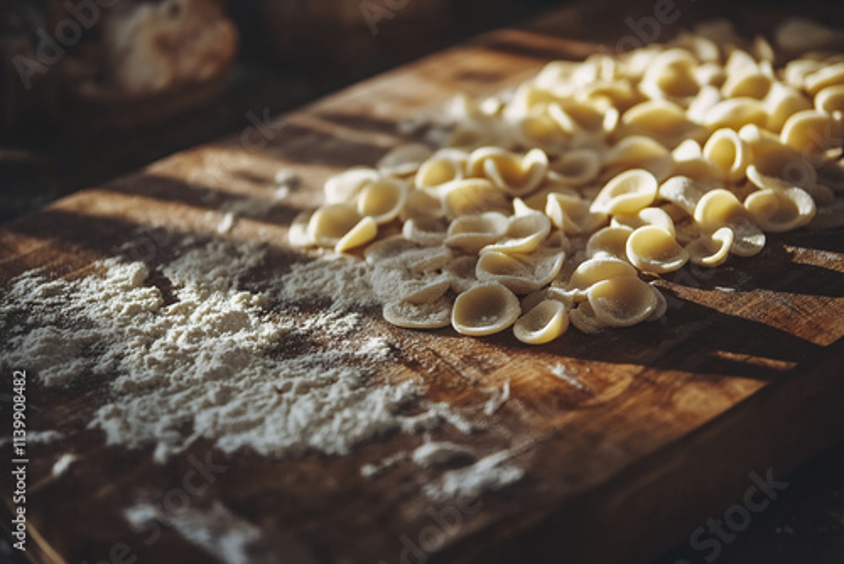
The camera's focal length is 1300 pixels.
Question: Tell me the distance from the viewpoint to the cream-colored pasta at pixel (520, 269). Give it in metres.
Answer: 0.322 m, roughly.

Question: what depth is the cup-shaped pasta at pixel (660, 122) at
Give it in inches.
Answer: Depth: 14.4 in.

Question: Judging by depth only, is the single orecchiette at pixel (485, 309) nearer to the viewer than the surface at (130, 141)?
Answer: Yes.

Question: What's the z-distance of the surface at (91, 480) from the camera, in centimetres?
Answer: Close to 27.8 cm.

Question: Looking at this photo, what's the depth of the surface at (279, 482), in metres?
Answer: 0.274 m.

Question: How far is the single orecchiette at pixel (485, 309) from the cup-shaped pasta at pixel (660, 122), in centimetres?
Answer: Approximately 9.0 cm.

